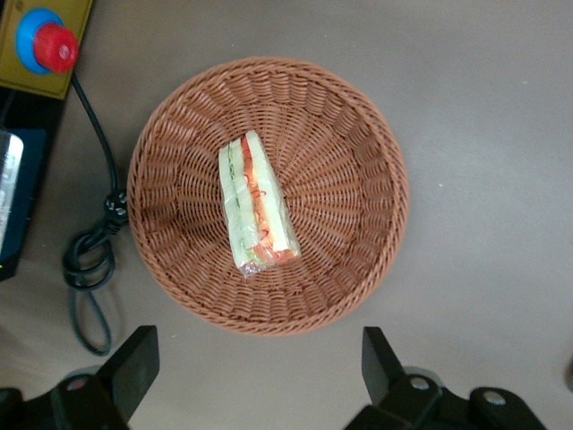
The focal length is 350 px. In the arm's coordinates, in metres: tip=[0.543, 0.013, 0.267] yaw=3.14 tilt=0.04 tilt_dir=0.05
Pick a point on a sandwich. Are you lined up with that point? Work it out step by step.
Sandwich: at (255, 206)
Spot straight below the gripper: (279, 254)
Offset right in the picture ≈ -0.023 m
Offset up in the picture ≈ 0.038 m
Picture right, in the arm's axes = (cos(yaw), sin(yaw)) = (cos(3.14), sin(3.14)) = (-1.000, 0.002)
Picture up, in the arm's axes = (-sin(yaw), cos(yaw)) = (-0.002, -1.000)
Move = offset right × picture right + offset up × picture up = -0.023 × (-1.000, 0.002) + 0.038 × (-0.002, -1.000) = (0.023, -0.038) m
New position = tip + move = (0.543, 0.013) + (0.023, -0.038) = (0.566, -0.025) m
Distance to move = √(0.023² + (-0.038)²) = 0.044 m
Lined up (within 0.02 m)? 0.044 ≥ 0.02, so no
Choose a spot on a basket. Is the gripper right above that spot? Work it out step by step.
Basket: at (358, 151)
Spot straight below the gripper: (279, 254)
Offset right in the picture ≈ 0.082 m
Offset up in the picture ≈ 0.087 m
Picture right, in the arm's axes = (cos(yaw), sin(yaw)) = (cos(3.14), sin(3.14)) = (-1.000, 0.002)
Picture up, in the arm's axes = (-sin(yaw), cos(yaw)) = (-0.002, -1.000)
Move = offset right × picture right + offset up × picture up = 0.082 × (-1.000, 0.002) + 0.087 × (-0.002, -1.000) = (-0.082, -0.087) m
New position = tip + move = (0.543, 0.013) + (-0.082, -0.087) = (0.461, -0.074) m
Distance to move = √((-0.082)² + (-0.087)²) = 0.120 m
Lined up (within 0.02 m)? 0.120 ≥ 0.02, so no
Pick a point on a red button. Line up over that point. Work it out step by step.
Red button: at (49, 47)
Spot straight below the gripper: (279, 254)
Offset right in the picture ≈ -0.207 m
Offset up in the picture ≈ 0.184 m
Picture right, in the arm's axes = (cos(yaw), sin(yaw)) = (cos(3.14), sin(3.14)) = (-1.000, 0.002)
Picture up, in the arm's axes = (-sin(yaw), cos(yaw)) = (-0.002, -1.000)
Move = offset right × picture right + offset up × picture up = -0.207 × (-1.000, 0.002) + 0.184 × (-0.002, -1.000) = (0.207, -0.184) m
New position = tip + move = (0.543, 0.013) + (0.207, -0.184) = (0.750, -0.171) m
Distance to move = √(0.207² + (-0.184)²) = 0.277 m
Lined up before the move (within 0.02 m)? 0.277 ≥ 0.02, so no
